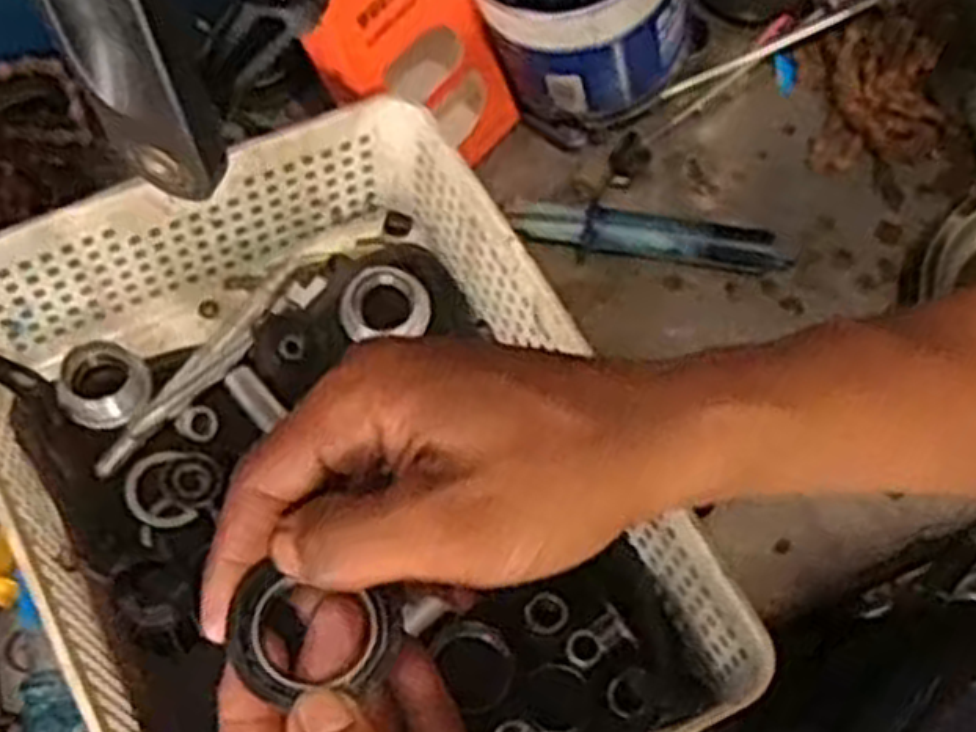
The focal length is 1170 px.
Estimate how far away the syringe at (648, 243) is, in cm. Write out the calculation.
Edges: (507, 216), (787, 255)
Real span ≈ 14.7 cm
Apparent span = √((787 − 507)² + (255 − 216)²) = 283 px
Distance from the camera = focal length × real span / apparent span = 1170 × 14.7 / 283 = 60.8 cm
